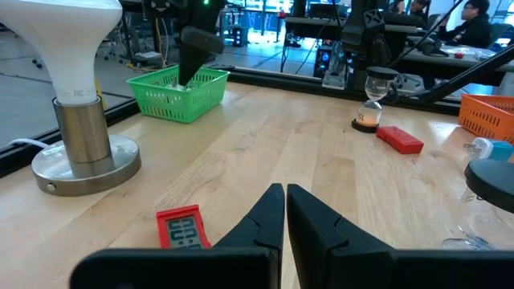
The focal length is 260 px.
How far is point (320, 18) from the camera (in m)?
0.95
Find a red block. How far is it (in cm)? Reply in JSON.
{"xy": [407, 144], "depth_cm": 36.2}
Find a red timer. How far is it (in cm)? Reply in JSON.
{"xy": [179, 221], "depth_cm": 20.9}
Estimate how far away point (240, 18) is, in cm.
449.8
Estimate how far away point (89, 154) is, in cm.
25.7
